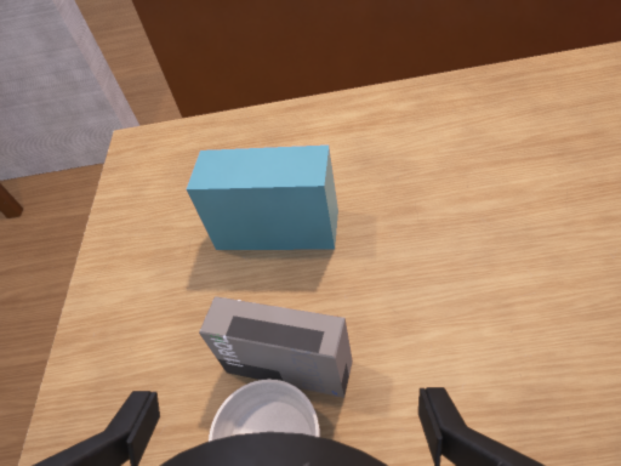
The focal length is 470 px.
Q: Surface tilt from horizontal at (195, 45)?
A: 90°.
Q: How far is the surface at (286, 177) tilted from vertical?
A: 90°.
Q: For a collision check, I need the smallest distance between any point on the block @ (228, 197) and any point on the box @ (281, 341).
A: 2.8 in.
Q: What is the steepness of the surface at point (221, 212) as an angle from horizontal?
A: 90°.
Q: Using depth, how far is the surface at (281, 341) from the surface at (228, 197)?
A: 4.2 in.
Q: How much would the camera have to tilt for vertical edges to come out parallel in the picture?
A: 50°.
